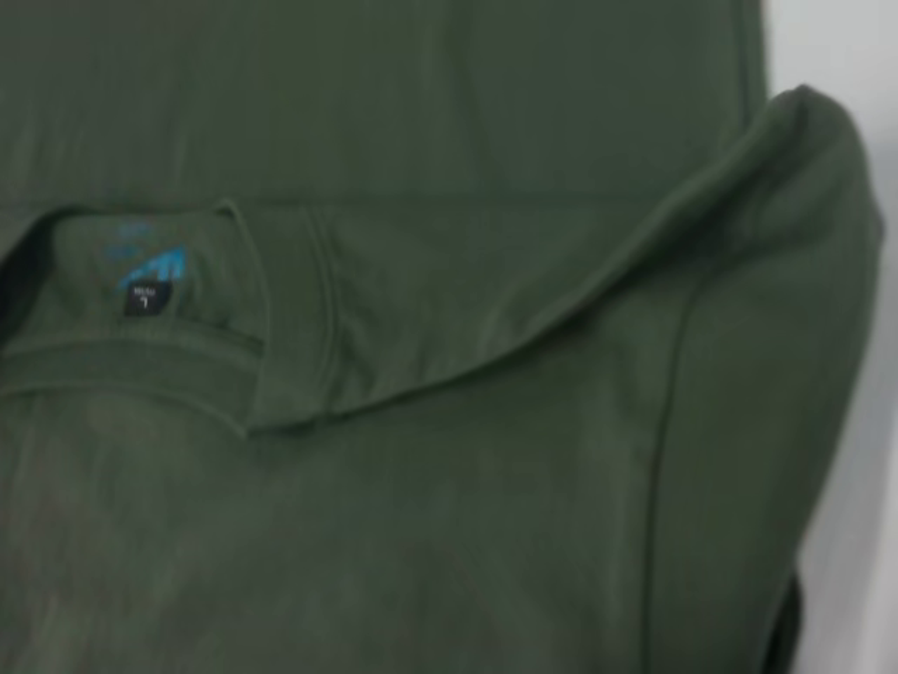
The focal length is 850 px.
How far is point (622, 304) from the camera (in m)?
0.254
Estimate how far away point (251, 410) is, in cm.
29.7
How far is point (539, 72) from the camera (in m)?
0.299
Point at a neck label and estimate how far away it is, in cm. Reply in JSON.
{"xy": [149, 288], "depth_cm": 33.6}
